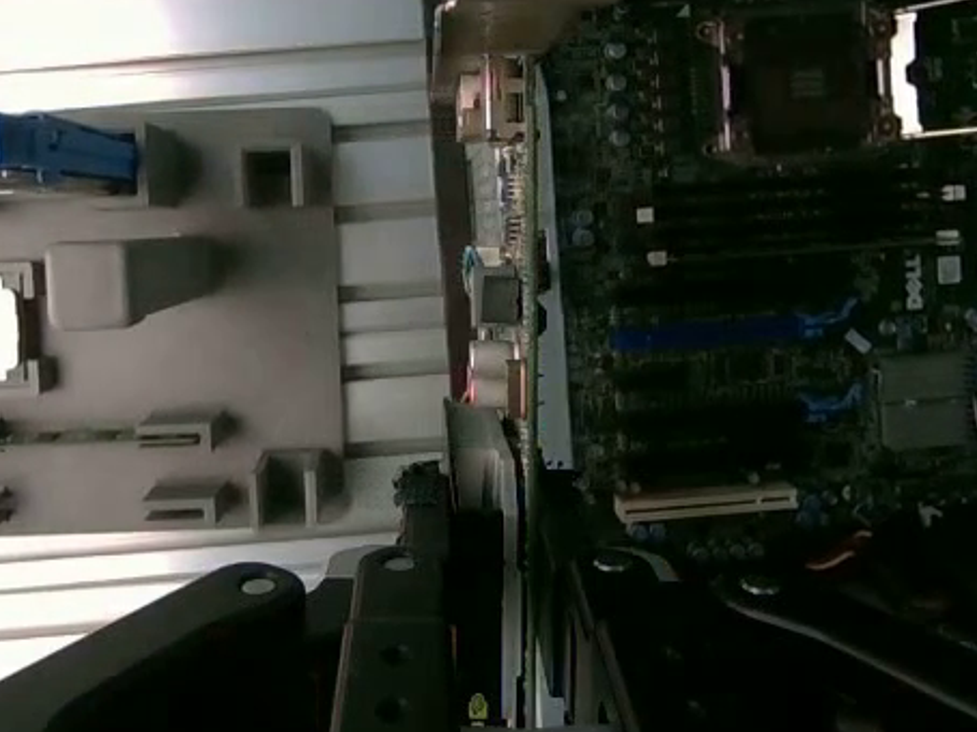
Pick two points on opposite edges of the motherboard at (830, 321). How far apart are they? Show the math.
Real size ≈ 25.6 cm
Edge pixels: (818, 2), (839, 527)
Apparent size = sqrt((839 - 818)^2 + (527 - 2)^2) = 525 px
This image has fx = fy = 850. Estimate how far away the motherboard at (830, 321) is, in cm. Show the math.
Distance from the camera = focal length * real size / apparent size = 850 * 25.6 / 525 = 41.4 cm
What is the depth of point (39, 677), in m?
0.081
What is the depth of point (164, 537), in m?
0.433
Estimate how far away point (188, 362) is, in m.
0.421
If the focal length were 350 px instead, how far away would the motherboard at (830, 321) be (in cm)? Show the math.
Distance from the camera = focal length * real size / apparent size = 350 * 25.6 / 525 = 17.1 cm
